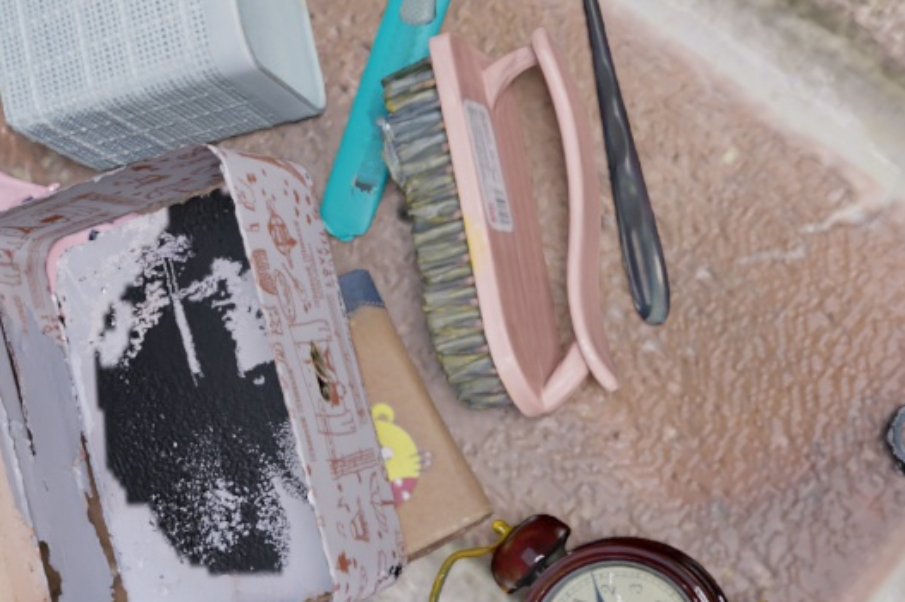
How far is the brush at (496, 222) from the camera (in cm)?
60.3
